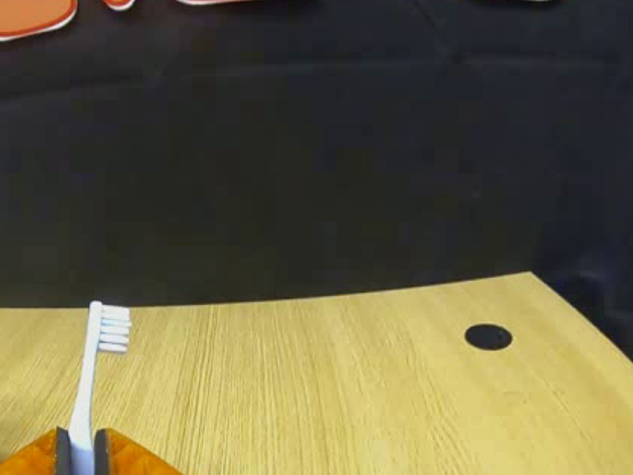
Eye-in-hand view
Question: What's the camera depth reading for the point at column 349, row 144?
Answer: approximately 48.8 cm

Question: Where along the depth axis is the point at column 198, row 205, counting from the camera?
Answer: approximately 50.5 cm

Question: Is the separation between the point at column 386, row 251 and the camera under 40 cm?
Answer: no

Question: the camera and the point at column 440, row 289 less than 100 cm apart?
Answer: yes

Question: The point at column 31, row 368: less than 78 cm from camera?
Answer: yes

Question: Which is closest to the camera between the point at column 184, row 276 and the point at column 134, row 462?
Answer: the point at column 134, row 462

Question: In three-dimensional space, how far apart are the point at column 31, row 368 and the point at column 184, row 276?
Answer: approximately 20.9 cm

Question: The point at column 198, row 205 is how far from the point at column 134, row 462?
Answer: approximately 41.3 cm

